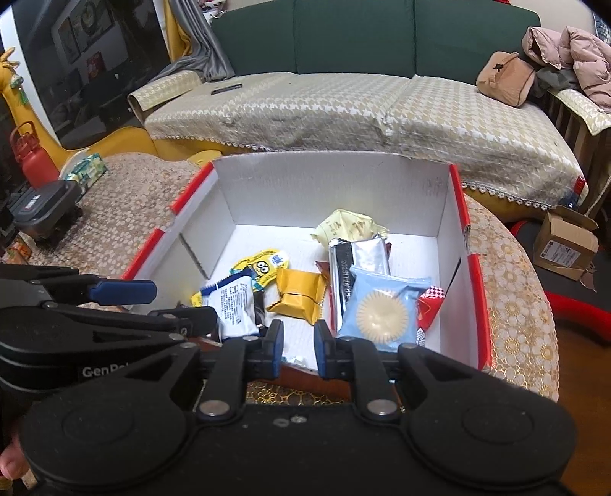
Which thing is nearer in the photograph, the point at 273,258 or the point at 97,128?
the point at 273,258

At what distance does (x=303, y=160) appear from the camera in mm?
292

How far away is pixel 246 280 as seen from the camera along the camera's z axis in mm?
265

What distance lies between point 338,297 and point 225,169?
0.699ft

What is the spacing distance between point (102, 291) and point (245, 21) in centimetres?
175.7

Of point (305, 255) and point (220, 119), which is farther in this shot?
point (220, 119)

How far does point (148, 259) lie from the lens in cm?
23.4

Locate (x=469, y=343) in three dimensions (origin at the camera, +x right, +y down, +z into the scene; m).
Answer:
(0.107, 0.053, 0.152)

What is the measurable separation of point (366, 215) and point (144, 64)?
220.3cm

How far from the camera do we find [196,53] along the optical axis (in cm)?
134.2

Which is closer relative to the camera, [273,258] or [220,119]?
[273,258]

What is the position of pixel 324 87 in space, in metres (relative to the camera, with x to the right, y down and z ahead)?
(0.095, -0.686, 0.980)

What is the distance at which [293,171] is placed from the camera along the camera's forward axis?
1.001 feet

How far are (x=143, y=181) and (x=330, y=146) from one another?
0.605 m

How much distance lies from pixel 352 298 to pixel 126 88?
87.32 inches

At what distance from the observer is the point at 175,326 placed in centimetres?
13.6

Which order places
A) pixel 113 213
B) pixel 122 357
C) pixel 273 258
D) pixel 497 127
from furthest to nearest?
1. pixel 497 127
2. pixel 113 213
3. pixel 273 258
4. pixel 122 357

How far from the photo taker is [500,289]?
0.259m

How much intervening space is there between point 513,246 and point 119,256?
0.583 m

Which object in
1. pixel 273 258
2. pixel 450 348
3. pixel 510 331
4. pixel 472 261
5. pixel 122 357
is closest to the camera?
pixel 122 357

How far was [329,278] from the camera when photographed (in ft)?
0.941

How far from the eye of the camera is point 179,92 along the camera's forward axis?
1.367 meters

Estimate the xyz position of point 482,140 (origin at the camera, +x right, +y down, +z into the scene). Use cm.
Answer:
(50.9, -33.3, 62.5)
